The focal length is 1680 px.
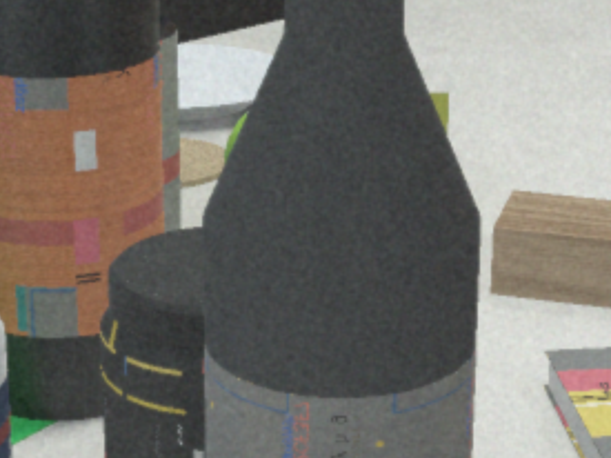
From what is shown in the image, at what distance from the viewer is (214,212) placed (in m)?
0.447

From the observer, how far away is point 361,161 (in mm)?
425

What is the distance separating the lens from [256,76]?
1202 mm

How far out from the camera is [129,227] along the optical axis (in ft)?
2.371

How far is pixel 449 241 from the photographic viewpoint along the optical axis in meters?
0.435

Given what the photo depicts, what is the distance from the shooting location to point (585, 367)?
0.749 m

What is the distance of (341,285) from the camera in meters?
0.425

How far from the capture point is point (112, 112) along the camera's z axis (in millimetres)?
698
